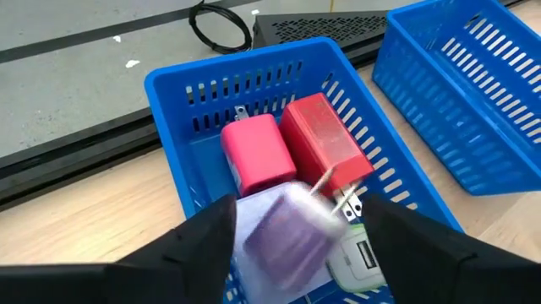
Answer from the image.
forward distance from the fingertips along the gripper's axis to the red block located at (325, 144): 0.04 m
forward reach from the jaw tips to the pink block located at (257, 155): 0.04 m
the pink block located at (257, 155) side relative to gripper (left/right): left
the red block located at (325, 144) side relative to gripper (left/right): right
